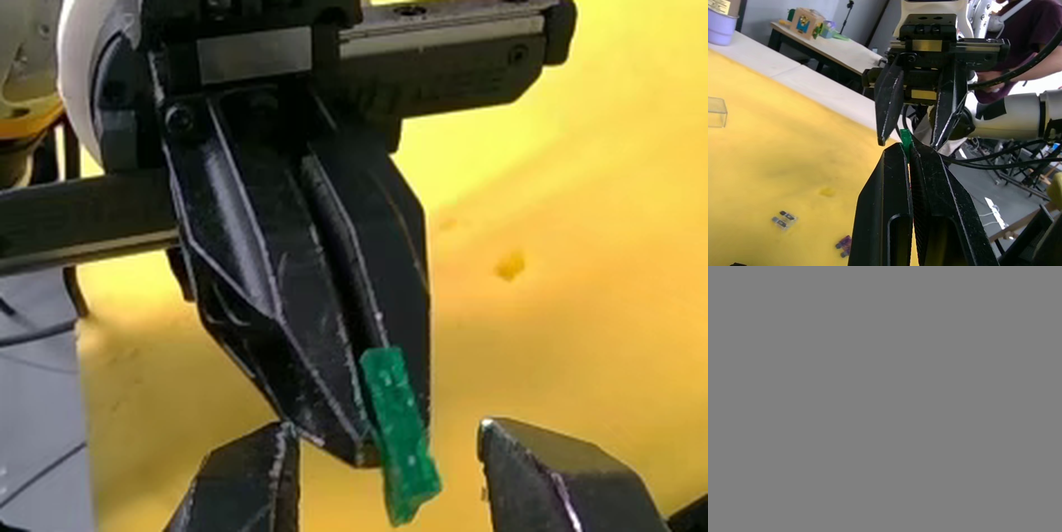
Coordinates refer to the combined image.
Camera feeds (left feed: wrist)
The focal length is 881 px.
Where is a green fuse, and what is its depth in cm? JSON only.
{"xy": [397, 443], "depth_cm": 9.9}
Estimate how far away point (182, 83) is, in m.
0.150
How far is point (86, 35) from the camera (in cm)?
17.8
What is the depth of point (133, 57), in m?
0.161
